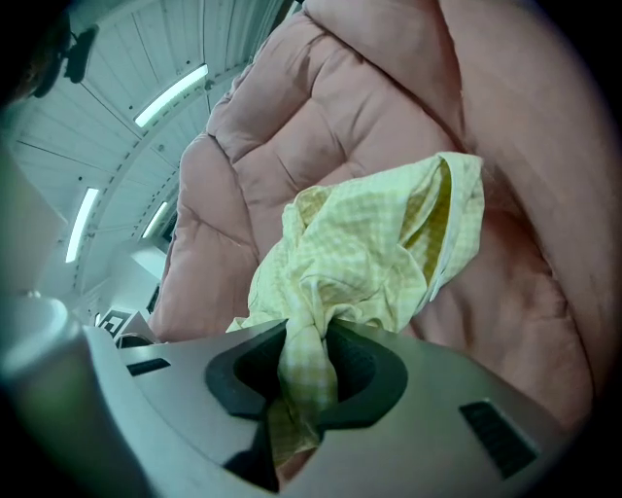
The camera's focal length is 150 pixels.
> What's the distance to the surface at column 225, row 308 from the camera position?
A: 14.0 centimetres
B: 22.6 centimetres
B
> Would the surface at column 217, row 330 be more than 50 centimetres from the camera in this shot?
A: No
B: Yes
A
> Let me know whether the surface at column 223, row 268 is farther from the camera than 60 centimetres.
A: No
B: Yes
A
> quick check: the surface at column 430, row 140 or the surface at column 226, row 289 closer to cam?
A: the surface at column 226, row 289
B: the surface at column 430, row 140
B
